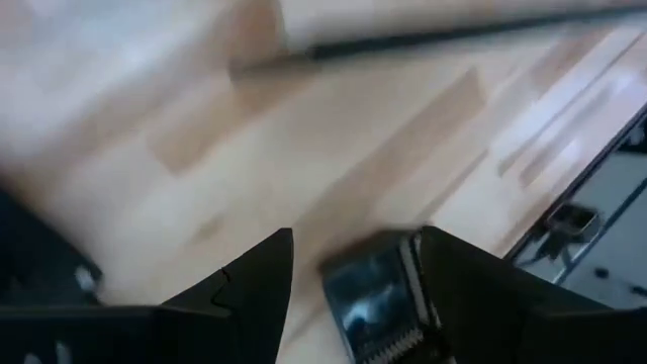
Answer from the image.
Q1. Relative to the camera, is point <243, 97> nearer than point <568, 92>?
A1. Yes.

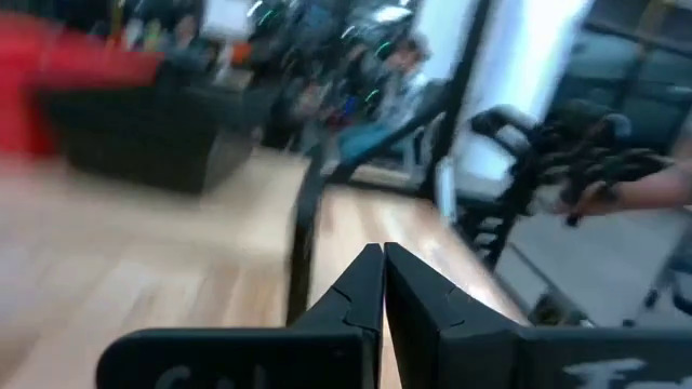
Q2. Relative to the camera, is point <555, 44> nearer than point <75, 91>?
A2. No.

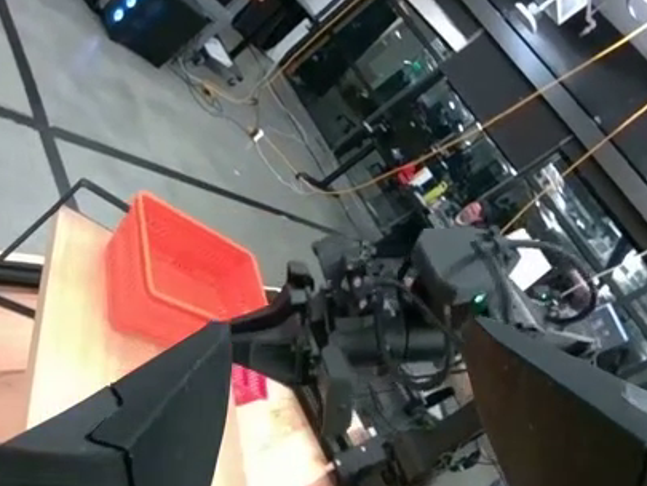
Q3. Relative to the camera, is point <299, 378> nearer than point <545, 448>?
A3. No.

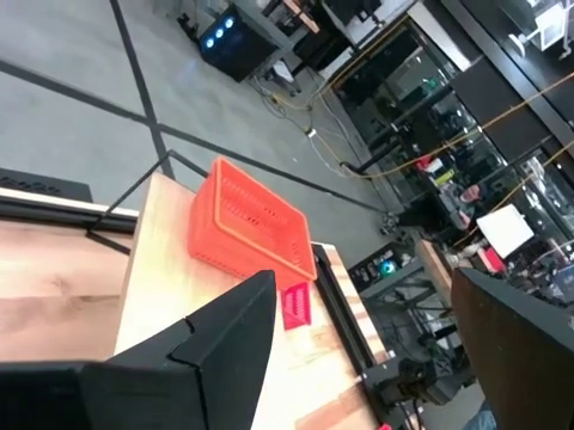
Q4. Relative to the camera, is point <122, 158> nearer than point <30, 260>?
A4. No.

